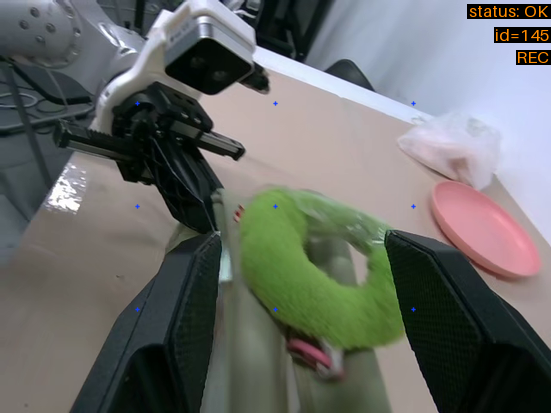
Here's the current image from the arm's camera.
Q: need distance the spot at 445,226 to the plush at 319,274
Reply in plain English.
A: Around 431 mm.
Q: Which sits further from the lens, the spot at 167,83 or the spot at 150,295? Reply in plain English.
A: The spot at 167,83 is deeper.
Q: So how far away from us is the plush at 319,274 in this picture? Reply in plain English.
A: 142 mm, roughly.
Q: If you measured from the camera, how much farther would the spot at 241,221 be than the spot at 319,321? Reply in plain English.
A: Approximately 21 mm.
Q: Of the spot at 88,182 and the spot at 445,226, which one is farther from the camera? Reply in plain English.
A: Looks like the spot at 445,226.
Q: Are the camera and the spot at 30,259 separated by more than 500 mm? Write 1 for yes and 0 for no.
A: 0
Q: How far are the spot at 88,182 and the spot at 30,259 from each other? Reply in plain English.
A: The distance is about 93 mm.
